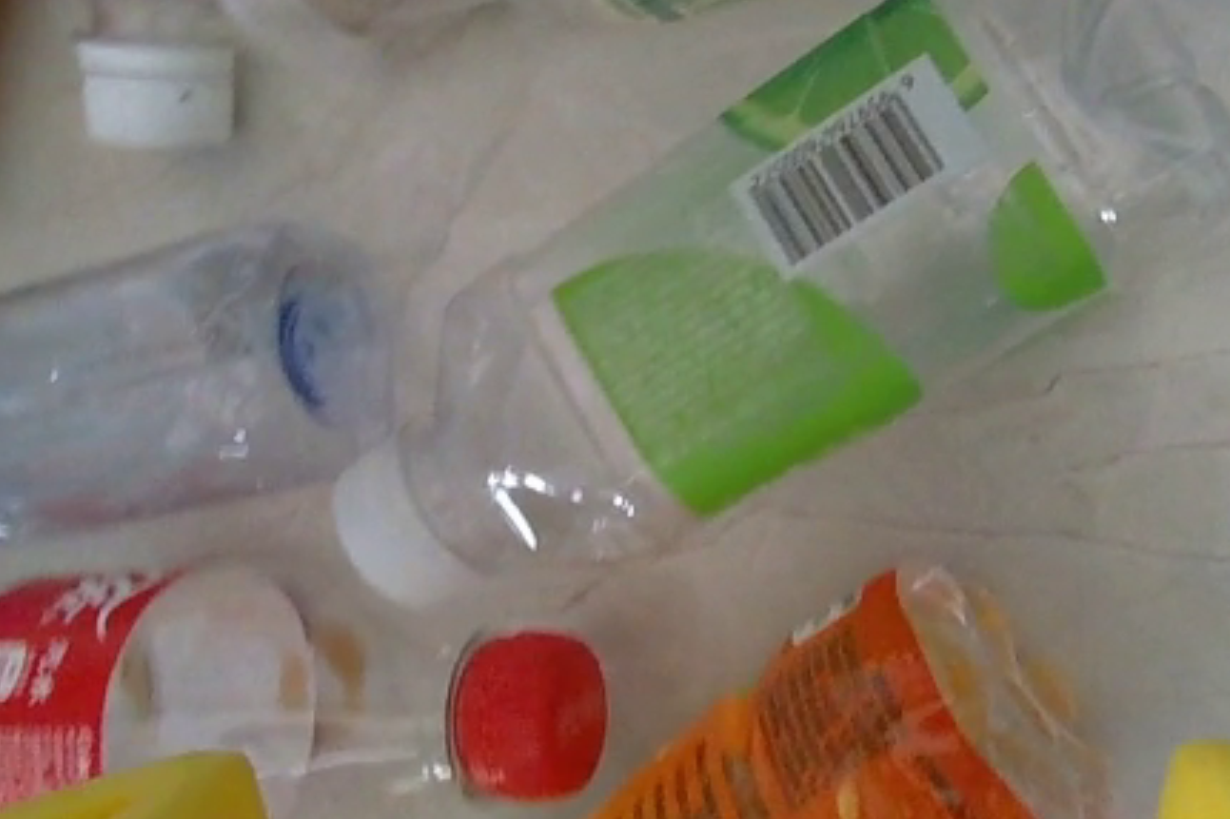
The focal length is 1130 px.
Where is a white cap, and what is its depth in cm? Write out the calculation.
Position in the image: (161, 95)
Opposite edges: (155, 44), (155, 149)
Size in the image = 149 − 44 = 105 px
Actual size ≈ 2.2 cm
Depth = focal length × actual size ÷ size in the image = 1130 × 2.2 ÷ 105 = 23.7 cm
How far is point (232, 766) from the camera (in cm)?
8.8
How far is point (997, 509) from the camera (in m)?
0.211
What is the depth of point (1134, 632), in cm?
20.4
